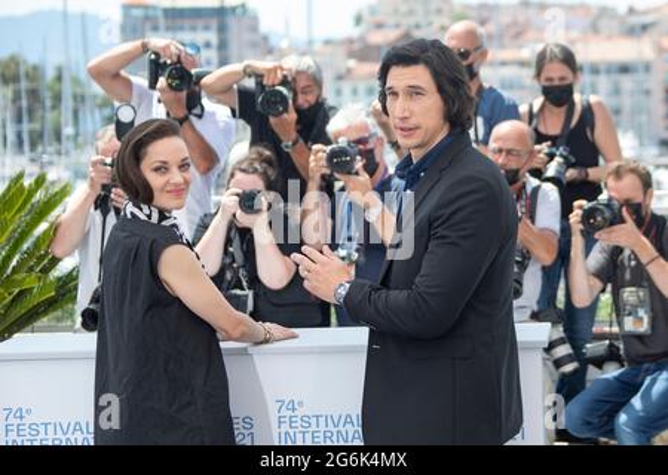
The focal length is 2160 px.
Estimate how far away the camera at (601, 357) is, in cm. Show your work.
Edge pixels: (585, 355), (622, 355)
True size ≈ 18.2 cm
Size in the image = 622 - 585 = 37 px
Distance from the camera = focal length × true size / size in the image = 2160 × 18.2 / 37 = 1062.5 cm
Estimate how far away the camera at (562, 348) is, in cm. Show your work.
Edge pixels: (551, 324), (573, 371)
True size ≈ 25.1 cm
Size in the image = √((573 - 551)² + (371 - 324)²) = 52 px
Distance from the camera = focal length × true size / size in the image = 2160 × 25.1 / 52 = 1042.6 cm
